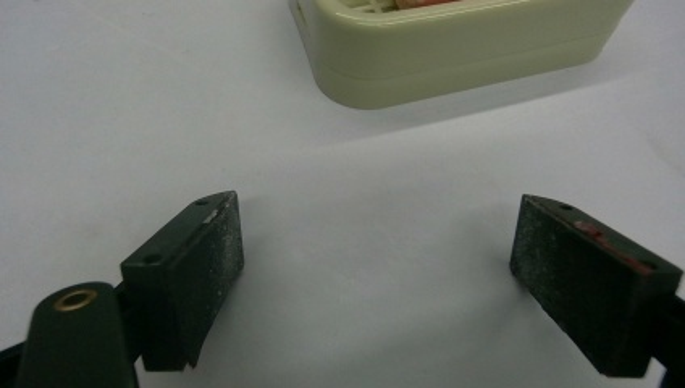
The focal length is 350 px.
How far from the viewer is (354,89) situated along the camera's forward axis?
122mm

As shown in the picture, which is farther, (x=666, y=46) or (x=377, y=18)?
(x=666, y=46)

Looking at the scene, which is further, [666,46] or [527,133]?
[666,46]

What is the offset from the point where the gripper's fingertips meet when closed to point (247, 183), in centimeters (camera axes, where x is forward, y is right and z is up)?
(0.1, -4.0, 1.1)

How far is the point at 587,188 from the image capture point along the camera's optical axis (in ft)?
0.374

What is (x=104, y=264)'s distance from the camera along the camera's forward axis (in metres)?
0.101

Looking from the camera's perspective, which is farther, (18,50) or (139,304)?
(18,50)

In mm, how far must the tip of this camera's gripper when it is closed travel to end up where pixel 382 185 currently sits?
11

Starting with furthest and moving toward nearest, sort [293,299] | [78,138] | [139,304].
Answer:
[78,138], [293,299], [139,304]

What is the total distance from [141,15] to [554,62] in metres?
0.175

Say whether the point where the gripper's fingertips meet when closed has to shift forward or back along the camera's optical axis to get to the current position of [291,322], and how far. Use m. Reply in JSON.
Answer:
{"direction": "back", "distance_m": 0.020}

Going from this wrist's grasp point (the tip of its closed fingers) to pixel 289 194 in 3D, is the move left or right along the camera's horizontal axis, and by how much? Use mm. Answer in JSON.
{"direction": "left", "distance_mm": 26}

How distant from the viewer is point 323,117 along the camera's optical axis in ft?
0.417

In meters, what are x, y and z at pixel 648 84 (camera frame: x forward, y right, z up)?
(0.136, 0.120, 0.043)

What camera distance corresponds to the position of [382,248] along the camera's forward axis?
104 mm

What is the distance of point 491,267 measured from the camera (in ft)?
0.333

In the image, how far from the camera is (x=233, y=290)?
3.85 inches

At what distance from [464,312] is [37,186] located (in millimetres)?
138

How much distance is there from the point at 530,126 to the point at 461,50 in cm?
3.8

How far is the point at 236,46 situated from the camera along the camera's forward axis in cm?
14.5

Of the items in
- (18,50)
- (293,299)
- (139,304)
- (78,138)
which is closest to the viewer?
(139,304)

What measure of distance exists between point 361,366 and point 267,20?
0.141 meters

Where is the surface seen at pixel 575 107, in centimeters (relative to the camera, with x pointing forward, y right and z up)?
(13.1, 8.7, 3.3)

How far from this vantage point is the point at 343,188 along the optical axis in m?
0.113

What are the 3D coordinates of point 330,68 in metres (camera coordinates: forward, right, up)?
(0.121, -0.004, 0.043)

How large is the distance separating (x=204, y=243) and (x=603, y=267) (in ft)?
0.250
